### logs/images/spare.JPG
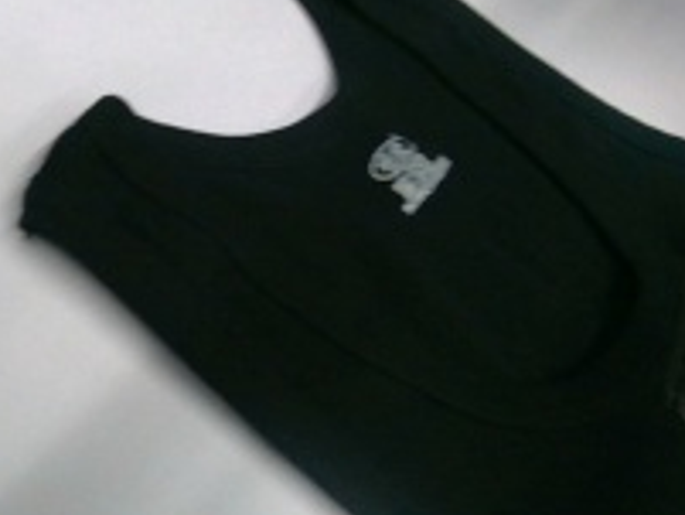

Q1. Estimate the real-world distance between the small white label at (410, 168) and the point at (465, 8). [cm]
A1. 10.3 cm

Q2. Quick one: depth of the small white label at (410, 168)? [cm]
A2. 26.4 cm

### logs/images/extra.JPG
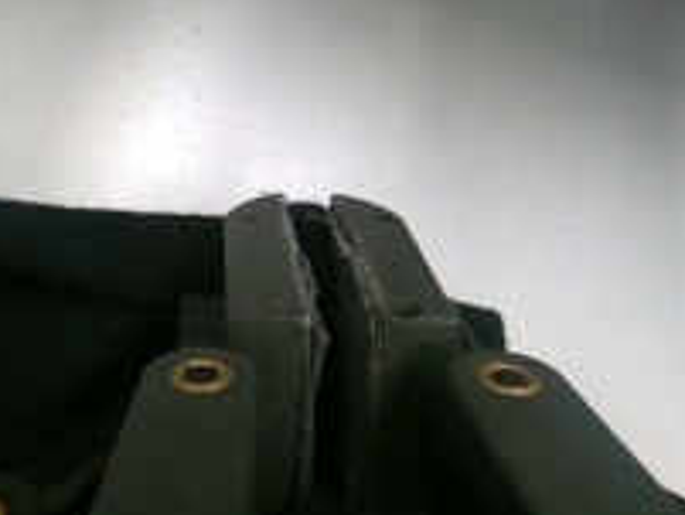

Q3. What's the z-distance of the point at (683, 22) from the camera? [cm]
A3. 20.9 cm

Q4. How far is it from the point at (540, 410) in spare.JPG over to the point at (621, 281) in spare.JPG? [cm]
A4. 6.8 cm

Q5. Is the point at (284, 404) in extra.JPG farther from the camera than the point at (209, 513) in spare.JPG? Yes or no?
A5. no

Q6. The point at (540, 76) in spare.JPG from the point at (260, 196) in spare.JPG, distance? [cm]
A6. 14.8 cm

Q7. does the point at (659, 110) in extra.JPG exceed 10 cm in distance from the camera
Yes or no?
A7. yes

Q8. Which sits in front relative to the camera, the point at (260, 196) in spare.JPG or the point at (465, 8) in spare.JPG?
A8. the point at (260, 196) in spare.JPG

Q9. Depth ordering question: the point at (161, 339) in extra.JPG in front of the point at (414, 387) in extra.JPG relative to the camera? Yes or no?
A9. no

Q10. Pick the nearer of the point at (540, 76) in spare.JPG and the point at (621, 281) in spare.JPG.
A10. the point at (621, 281) in spare.JPG

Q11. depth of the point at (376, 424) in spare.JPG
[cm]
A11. 20.9 cm

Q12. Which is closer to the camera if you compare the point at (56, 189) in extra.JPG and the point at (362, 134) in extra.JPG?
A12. the point at (56, 189) in extra.JPG

